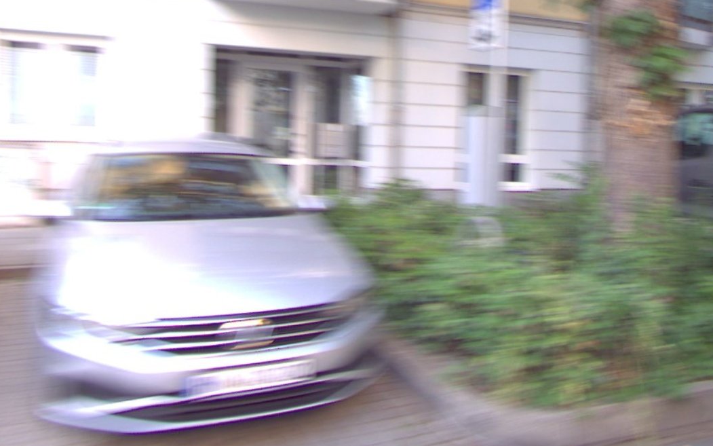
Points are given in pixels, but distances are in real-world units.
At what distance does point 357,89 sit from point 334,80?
1.01m

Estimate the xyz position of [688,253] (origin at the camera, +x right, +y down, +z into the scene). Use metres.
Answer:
(2.45, 0.21, 5.02)

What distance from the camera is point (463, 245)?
5559mm

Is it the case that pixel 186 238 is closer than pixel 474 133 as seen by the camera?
Yes

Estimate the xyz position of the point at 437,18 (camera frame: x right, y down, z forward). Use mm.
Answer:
(1263, -3077, 10316)

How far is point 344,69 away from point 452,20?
2217mm

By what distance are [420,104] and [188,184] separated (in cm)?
545

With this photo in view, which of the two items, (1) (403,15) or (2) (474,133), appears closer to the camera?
(2) (474,133)

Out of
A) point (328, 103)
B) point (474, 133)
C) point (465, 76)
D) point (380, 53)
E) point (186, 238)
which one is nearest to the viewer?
point (186, 238)

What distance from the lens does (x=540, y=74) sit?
1119 cm

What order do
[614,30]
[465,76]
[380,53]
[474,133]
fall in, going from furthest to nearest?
[465,76] > [380,53] > [474,133] > [614,30]

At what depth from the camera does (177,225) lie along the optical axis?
3.94 meters

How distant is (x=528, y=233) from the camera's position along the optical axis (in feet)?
18.6

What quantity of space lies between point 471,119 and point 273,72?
5.57m

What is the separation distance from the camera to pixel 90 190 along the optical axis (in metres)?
5.21

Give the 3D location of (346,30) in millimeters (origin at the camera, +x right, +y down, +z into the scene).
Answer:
(-157, -2748, 9802)

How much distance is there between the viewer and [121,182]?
5.71 m

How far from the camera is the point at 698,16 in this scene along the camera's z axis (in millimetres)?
11990

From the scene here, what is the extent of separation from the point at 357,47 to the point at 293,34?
1005 millimetres

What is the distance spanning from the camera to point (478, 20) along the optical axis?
26.3 feet

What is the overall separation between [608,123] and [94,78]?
6.79m

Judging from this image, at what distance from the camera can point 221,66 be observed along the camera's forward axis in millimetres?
12088
